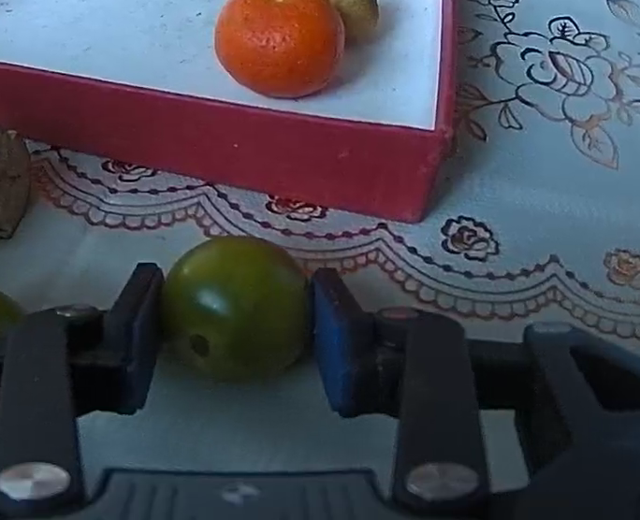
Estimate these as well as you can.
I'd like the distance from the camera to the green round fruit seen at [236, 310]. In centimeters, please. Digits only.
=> 12.9
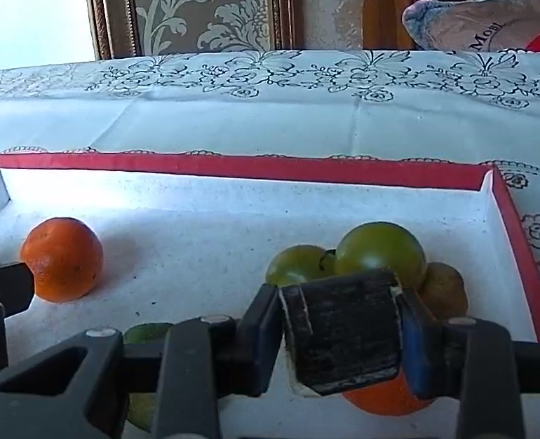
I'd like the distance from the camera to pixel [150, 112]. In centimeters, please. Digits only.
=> 44.3
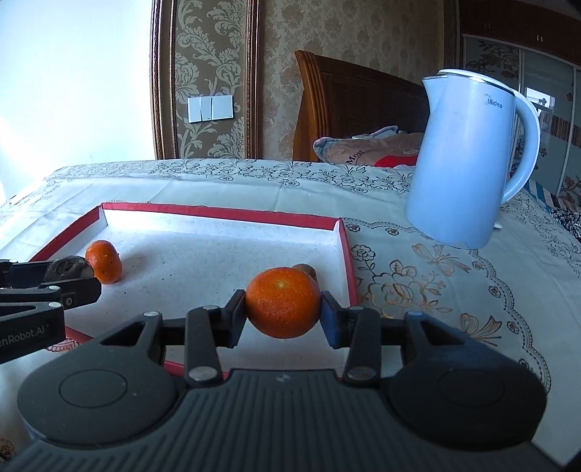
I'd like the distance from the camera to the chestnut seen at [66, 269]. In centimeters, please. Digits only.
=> 14.8
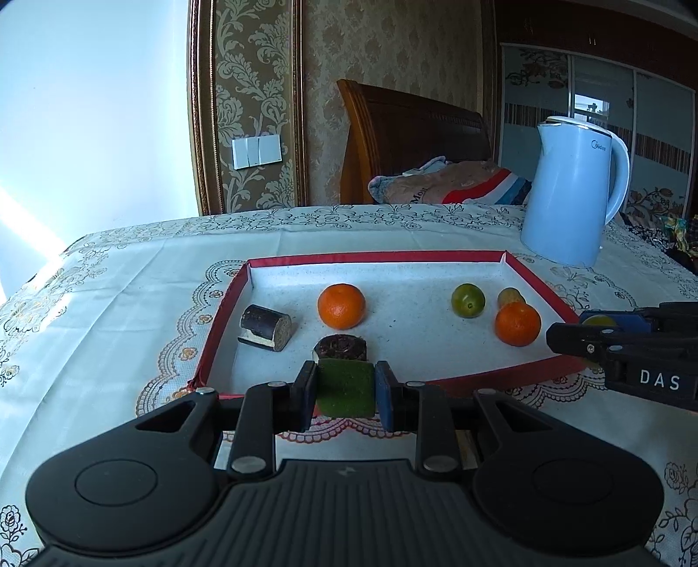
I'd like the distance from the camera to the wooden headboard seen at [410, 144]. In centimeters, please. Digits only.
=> 140.8
